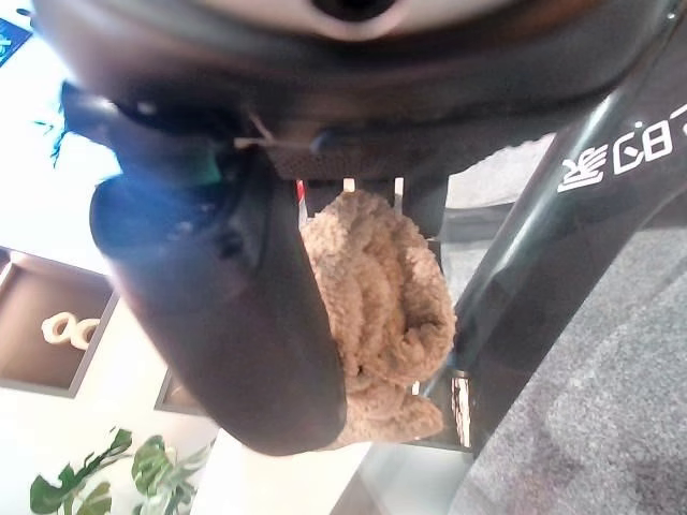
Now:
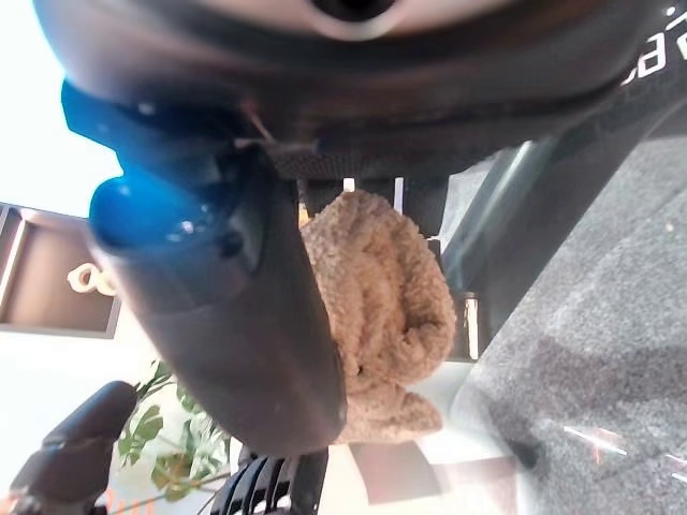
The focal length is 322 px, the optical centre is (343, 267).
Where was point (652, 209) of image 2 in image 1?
[646, 297]
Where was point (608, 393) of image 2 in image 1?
[618, 498]
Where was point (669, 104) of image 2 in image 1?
[671, 191]
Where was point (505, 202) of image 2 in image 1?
[504, 278]
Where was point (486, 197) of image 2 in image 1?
[485, 273]
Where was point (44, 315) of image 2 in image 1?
[7, 365]
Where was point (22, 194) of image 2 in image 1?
[15, 238]
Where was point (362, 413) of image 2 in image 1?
moved
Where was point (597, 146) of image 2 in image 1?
[598, 229]
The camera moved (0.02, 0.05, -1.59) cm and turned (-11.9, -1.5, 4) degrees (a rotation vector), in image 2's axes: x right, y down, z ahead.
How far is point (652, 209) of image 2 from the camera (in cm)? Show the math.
In image 1: (646, 297)
Lens distortion: small
Without the rotation = (646, 297) rotated by (11.9, 1.5, -4) degrees = (664, 207)
Shift in x = 664 - 652 = 12 px
Pixels from centre = 664 - 343 = 321 px
Depth = (focal length * move right - pixels from centre * move ahead) / shift = (322 * 0.02 - 321 * (-1.59)) / 12 = (6.44 - (-510.39)) / 12 = 516.83 / 12 = 43.1 cm
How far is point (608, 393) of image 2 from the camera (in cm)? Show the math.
In image 1: (618, 498)
Lens distortion: small
Without the rotation = (618, 498) rotated by (11.9, 1.5, -4) degrees = (614, 395)
Shift in x = 614 - 608 = 6 px, too small to triangulate
Depth by eye: about 44.8 cm
